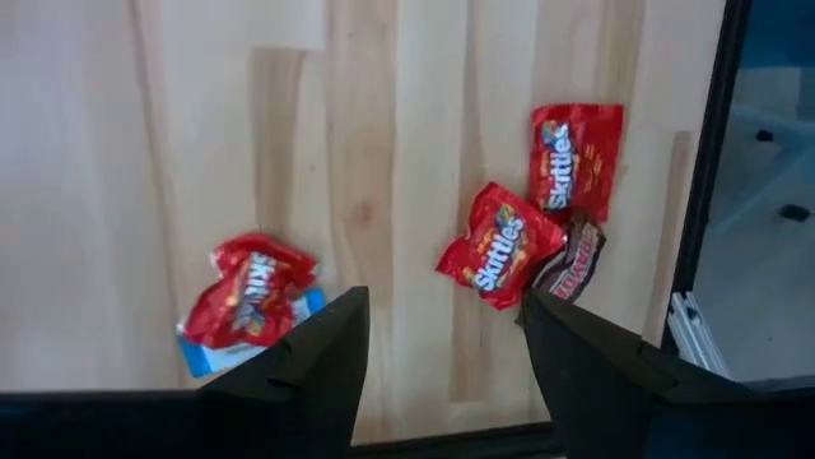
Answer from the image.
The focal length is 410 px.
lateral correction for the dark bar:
10 centimetres right
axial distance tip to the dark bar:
16 centimetres
